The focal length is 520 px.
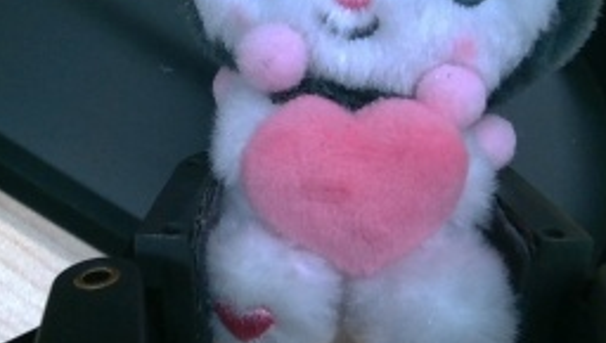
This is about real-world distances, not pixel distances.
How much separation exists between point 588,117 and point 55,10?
193mm

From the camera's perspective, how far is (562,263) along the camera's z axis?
7.0 cm

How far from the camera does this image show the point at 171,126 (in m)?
0.176

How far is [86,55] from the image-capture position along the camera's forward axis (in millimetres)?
177

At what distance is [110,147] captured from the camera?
0.572 ft

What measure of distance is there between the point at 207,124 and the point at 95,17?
0.055 m

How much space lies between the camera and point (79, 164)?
0.173m

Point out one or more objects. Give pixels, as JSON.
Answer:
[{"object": "plush toy", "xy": [358, 159]}]

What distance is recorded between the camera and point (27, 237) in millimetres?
170

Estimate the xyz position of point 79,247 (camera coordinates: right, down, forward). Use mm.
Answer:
(-75, 25, 171)

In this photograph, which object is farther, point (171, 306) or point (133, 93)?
point (133, 93)

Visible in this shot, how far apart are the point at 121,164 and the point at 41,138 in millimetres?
29

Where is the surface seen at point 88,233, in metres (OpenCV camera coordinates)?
(-0.069, 0.020, 0.165)

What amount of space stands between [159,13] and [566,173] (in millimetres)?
155

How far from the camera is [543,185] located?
18.2cm

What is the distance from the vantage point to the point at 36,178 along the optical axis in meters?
0.172
